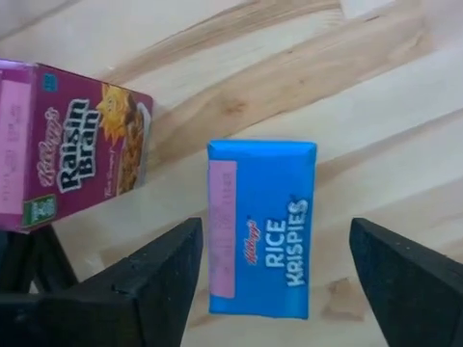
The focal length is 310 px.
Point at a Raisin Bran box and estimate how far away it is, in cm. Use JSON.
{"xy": [35, 144], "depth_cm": 12.9}
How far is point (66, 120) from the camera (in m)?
0.146
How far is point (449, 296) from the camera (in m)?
0.061
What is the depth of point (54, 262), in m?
0.249
